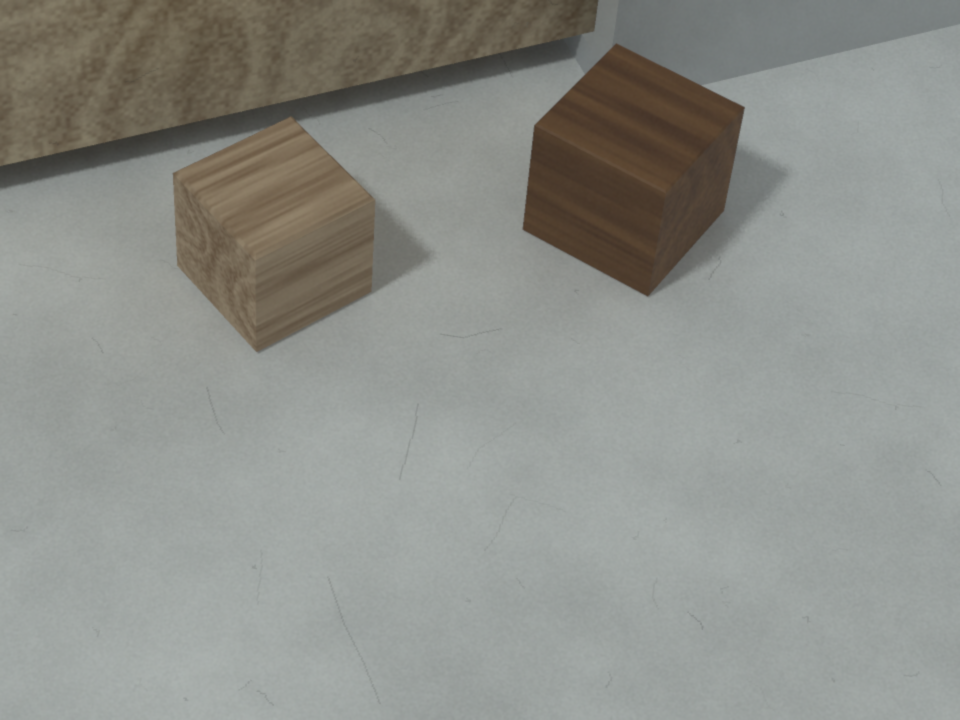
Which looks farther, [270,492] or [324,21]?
[324,21]

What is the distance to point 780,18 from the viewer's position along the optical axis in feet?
1.812

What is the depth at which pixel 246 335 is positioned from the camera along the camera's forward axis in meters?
0.496

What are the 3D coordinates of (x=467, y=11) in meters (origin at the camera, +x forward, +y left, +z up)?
(0.534, 0.003, 0.078)

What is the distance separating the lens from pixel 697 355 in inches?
19.86

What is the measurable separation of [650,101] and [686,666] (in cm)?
12.5

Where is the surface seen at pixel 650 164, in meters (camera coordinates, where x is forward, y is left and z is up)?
(0.494, -0.035, 0.040)

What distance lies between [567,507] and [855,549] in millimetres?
58

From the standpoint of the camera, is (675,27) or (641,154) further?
(675,27)

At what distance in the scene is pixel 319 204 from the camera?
48.5 cm

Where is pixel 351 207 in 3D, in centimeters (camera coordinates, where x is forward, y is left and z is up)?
(48.5, 2.6, 3.1)

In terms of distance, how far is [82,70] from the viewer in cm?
50.4

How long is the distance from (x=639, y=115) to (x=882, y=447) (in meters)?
0.086

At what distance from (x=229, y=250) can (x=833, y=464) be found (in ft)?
0.428

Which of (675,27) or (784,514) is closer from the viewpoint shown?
(784,514)

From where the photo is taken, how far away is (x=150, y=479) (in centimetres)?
47.4

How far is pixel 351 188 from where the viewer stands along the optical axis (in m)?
0.488

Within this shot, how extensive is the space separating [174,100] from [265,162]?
40 mm

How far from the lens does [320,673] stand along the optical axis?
447 millimetres

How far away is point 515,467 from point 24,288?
4.42 inches

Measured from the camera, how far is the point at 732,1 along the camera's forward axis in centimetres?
54.2
